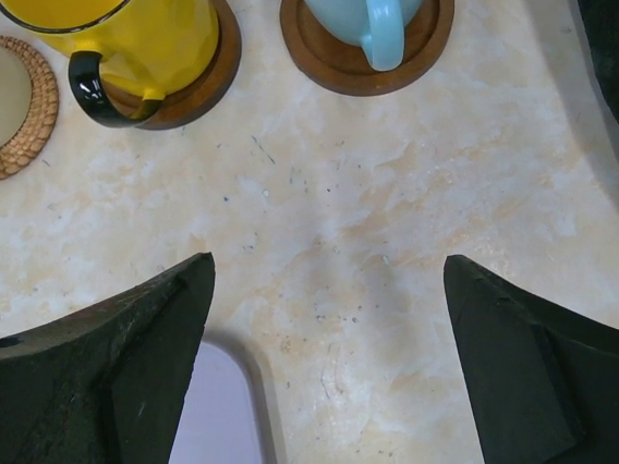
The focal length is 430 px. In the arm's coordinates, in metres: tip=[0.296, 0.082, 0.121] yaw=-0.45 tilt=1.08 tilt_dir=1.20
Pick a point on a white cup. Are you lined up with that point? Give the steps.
White cup: at (4, 100)
Where the gripper would land if lowered straight down: (358, 276)
Offset right in the image: about -0.224 m
Offset up in the image: about 0.110 m
Image right, in the arm's axes = (cos(yaw), sin(yaw)) = (cos(-0.45), sin(-0.45)) = (0.900, -0.435)
Image up, in the arm's axes = (-sin(yaw), cos(yaw)) = (0.435, 0.900)
Move = offset right * image right + offset up * image up = -0.224 * (0.900, -0.435) + 0.110 * (0.435, 0.900) = (-0.154, 0.196) m
New position = tip + move = (0.296, 0.082) + (-0.154, 0.196) = (0.142, 0.278) m
Length of the move = sqrt((-0.154)^2 + 0.196^2) = 0.249 m
Lined up (within 0.02 m)? 0.249 >= 0.02, so no
